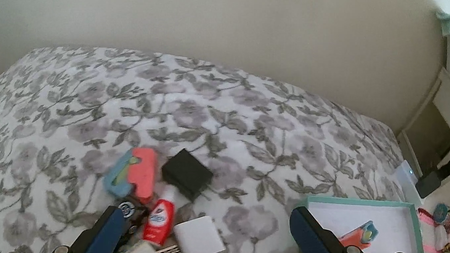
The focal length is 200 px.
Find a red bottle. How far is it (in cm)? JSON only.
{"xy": [157, 230], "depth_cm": 18.9}
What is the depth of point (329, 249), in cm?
6.6
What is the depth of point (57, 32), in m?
0.453
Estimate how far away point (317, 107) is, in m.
0.385
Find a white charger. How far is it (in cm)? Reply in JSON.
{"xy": [198, 237], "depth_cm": 18.4}
